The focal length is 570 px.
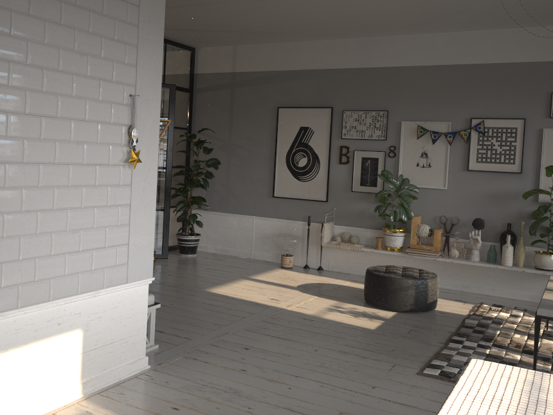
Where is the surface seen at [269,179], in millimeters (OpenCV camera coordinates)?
(-103, -394, 7864)

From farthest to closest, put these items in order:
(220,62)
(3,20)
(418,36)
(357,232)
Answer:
(220,62), (357,232), (418,36), (3,20)

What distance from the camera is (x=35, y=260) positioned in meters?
2.89

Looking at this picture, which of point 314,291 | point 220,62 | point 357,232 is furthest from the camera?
point 220,62

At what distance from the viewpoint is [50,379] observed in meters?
3.07

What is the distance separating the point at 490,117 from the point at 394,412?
13.8ft

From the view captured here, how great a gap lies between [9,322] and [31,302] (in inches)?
5.5

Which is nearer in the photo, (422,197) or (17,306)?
(17,306)

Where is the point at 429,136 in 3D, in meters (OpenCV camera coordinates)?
(1.82, -0.85, 6.77)

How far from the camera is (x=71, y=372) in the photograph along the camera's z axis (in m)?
3.20

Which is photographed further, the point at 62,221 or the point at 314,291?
the point at 314,291

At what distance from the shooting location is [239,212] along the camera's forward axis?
8124mm

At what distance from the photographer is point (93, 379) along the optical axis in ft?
11.0

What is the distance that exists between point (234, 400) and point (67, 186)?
154cm

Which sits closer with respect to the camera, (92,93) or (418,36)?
(92,93)

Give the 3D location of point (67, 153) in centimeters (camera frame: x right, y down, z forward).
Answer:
(-111, -29, 298)

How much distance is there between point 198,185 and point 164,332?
10.8 ft

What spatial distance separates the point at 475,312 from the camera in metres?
5.65

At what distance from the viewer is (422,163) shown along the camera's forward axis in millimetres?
6827

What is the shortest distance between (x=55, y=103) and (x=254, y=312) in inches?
116

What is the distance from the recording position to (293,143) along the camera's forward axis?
25.0 ft

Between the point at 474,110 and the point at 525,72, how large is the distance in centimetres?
66

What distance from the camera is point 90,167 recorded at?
3.14m
